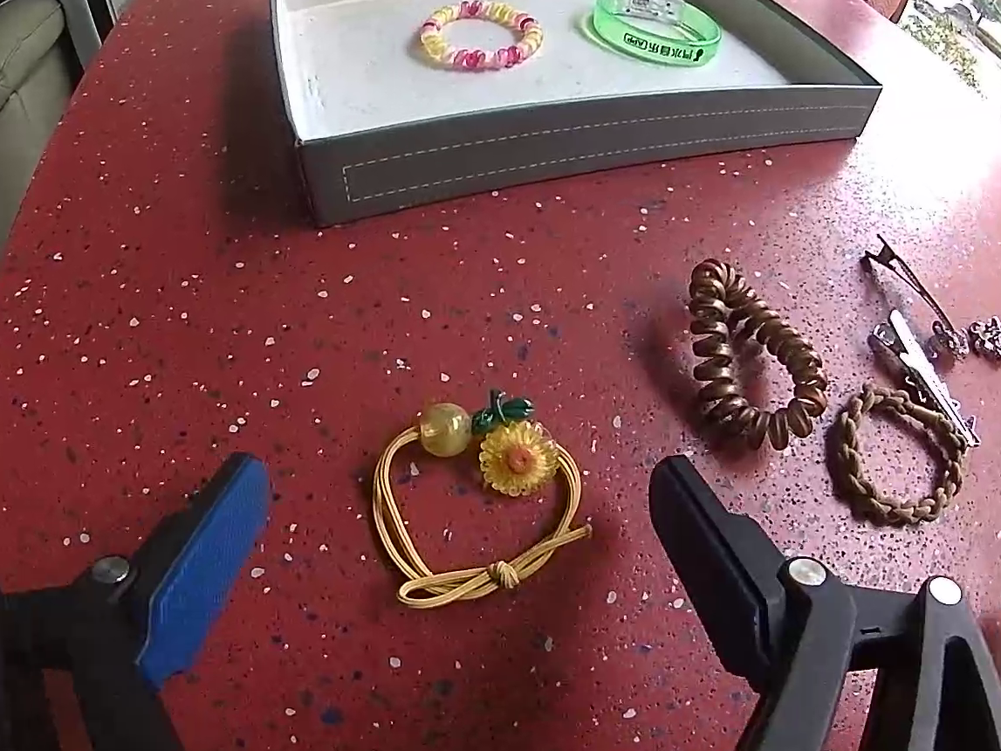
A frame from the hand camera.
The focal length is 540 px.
Query: Tapping the green wristband located at (690, 40) on its left edge sends it which way, toward the centre or away from the centre of the image?
Result: Away from the centre
Query: Which side of the frame should the arm head for if it wants to touch the green wristband located at (690, 40): right or left?
Result: Right
Query: If you set aside whichever of the flower located at (516, 454) and the green wristband located at (690, 40) is farther from the camera, is the flower located at (516, 454) what remains?
Result: Yes
Query: In image coordinates where y increases downward, which object has the bigger y value: the green wristband located at (690, 40) or the flower located at (516, 454)?
Result: The flower
